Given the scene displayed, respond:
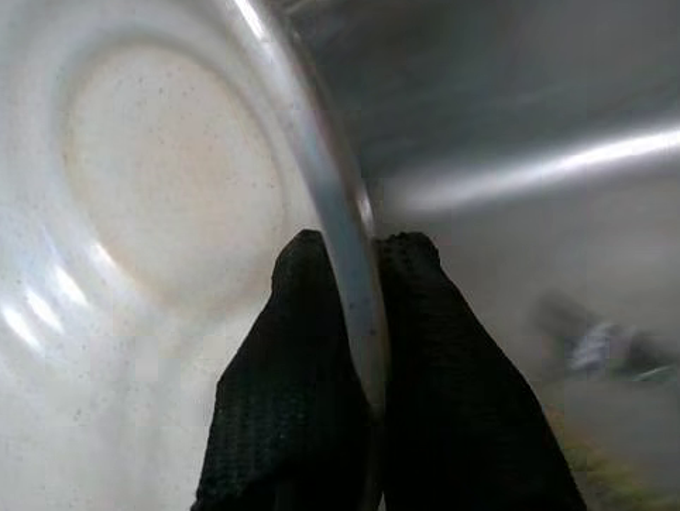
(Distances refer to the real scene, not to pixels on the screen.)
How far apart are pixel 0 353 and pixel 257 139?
10.2 cm

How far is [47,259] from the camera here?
156mm

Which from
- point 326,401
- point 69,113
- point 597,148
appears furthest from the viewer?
point 597,148

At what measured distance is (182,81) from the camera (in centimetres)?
12.0

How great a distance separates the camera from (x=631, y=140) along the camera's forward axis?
345mm

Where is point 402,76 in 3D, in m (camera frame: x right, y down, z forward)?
(0.039, -0.111, 0.342)

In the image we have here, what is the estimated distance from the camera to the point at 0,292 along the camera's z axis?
6.15 inches

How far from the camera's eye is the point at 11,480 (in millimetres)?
150

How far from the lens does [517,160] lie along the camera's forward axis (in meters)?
0.367

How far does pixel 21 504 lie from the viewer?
0.148 meters

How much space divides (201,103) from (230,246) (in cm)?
3.6

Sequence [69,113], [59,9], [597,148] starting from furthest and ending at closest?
[597,148] > [69,113] > [59,9]

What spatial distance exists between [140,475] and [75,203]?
0.076 m

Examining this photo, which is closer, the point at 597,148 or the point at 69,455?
the point at 69,455

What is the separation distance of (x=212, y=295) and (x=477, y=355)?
0.315ft

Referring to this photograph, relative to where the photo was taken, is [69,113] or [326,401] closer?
[326,401]

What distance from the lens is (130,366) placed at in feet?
0.515

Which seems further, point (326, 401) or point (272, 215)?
point (272, 215)

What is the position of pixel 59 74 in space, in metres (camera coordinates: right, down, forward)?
(-0.067, -0.044, 0.129)

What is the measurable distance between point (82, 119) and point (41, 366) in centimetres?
7.2

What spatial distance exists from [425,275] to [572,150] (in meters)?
0.322

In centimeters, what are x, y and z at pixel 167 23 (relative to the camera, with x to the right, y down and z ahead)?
(-3.5, -4.7, 11.0)

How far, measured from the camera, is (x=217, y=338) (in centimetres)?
14.7
